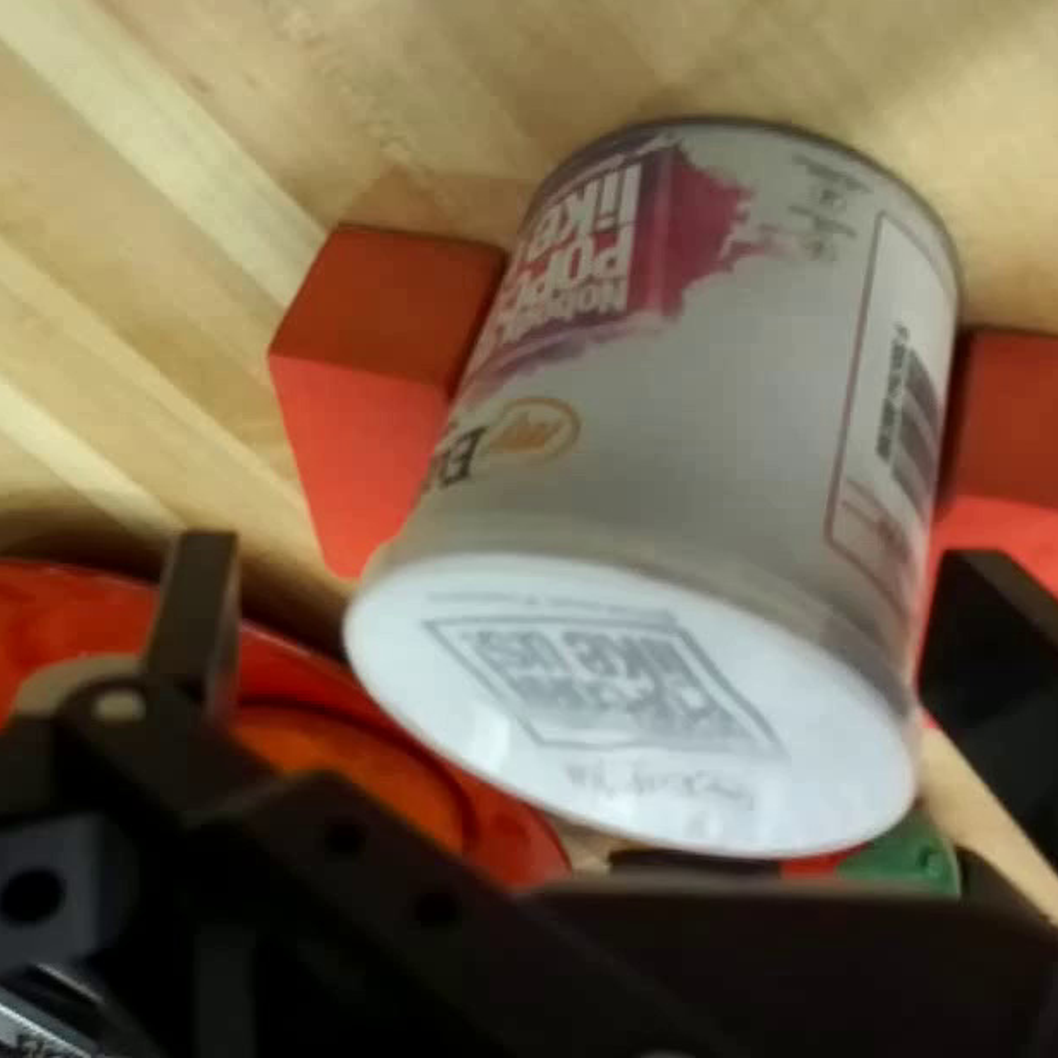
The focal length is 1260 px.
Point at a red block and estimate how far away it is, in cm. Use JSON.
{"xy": [378, 325], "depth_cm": 24.2}
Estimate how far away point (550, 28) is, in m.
0.205
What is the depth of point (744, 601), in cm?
15.3
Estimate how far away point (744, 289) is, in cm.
18.2
